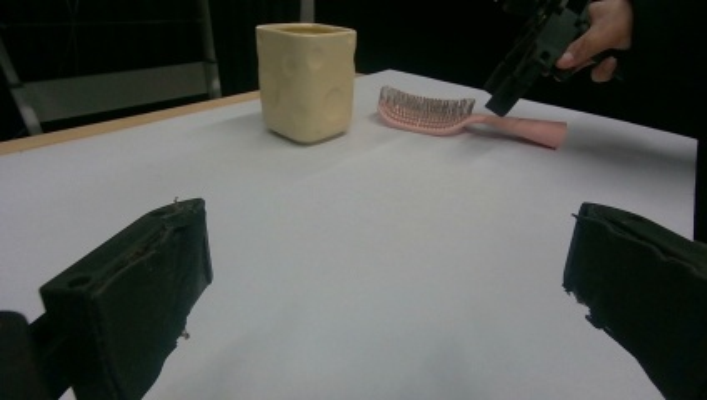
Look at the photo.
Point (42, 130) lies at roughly 139.5 cm from the camera.
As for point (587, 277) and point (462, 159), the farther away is point (462, 159).
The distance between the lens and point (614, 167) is 38.9 cm.
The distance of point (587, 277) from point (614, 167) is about 38.7 cm.
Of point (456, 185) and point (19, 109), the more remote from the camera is point (19, 109).
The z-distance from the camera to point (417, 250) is 24.8 cm.
